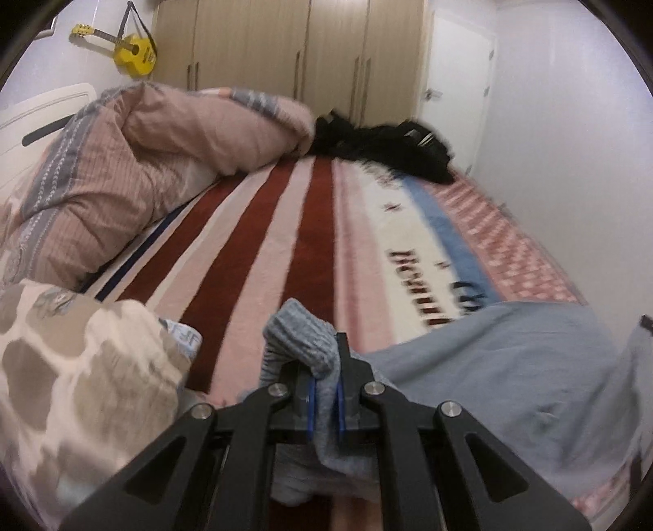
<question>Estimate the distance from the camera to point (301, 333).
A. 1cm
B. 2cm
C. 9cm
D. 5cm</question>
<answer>C</answer>
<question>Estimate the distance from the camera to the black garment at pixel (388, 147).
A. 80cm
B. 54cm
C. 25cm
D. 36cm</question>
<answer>A</answer>
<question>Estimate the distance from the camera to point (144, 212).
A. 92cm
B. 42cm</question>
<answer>B</answer>
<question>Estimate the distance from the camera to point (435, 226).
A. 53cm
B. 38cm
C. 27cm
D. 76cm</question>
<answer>A</answer>
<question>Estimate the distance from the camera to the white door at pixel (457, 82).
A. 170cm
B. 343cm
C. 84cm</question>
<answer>A</answer>
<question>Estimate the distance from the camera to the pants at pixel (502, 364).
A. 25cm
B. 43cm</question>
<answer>A</answer>
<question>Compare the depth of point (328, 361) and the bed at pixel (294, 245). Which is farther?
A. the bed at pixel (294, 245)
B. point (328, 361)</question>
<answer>A</answer>
